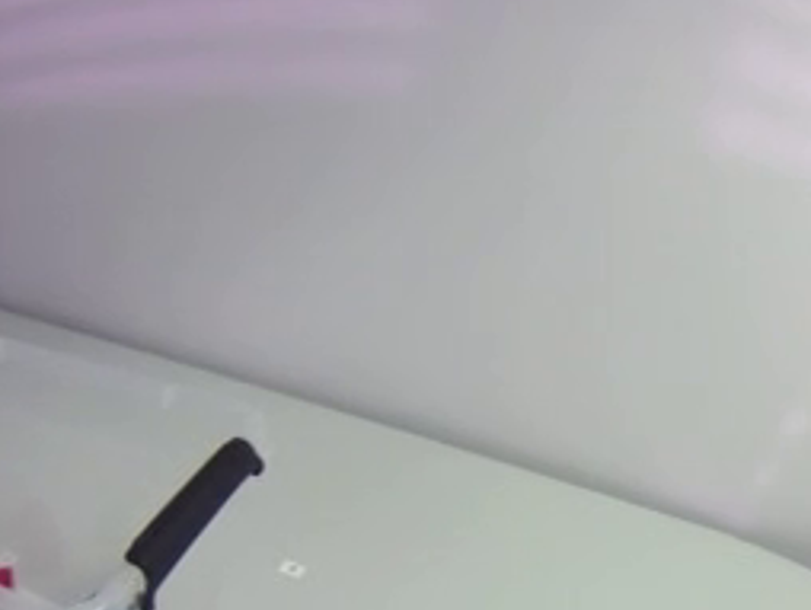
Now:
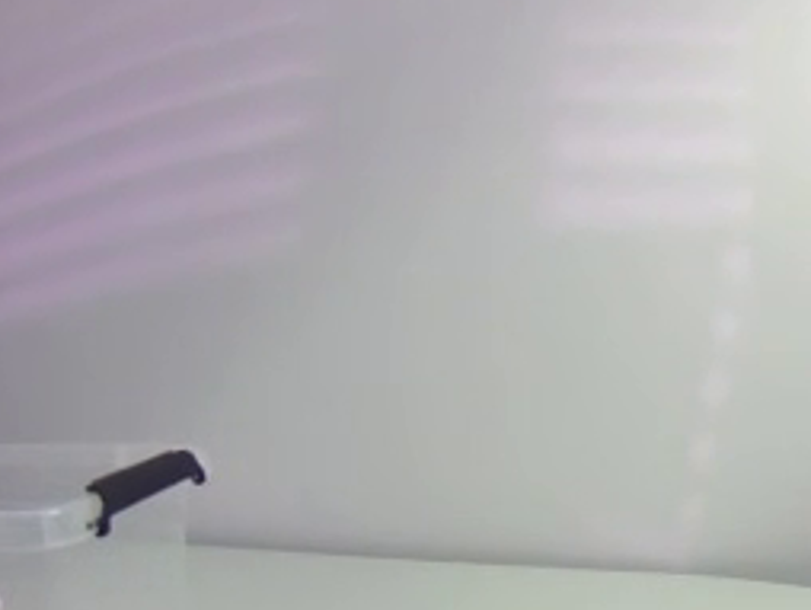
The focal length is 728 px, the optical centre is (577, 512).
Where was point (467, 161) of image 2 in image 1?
[633, 43]
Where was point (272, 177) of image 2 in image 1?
[398, 3]
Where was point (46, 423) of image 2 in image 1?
[94, 221]
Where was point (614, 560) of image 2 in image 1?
[672, 504]
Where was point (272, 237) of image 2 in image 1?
[384, 73]
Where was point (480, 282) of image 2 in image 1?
[613, 184]
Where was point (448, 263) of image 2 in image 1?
[582, 153]
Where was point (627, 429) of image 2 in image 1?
[726, 382]
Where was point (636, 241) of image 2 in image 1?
[799, 190]
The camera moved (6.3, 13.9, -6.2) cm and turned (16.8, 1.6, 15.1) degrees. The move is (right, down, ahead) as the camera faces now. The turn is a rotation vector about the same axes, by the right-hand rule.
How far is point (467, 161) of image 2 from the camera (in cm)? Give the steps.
Match in image 1: (633, 43)
Lens distortion: too large to triangulate
Estimated depth ≈ 71.9 cm
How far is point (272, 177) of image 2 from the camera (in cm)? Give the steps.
Match in image 1: (398, 3)
Lens distortion: too large to triangulate
Estimated depth ≈ 71.4 cm
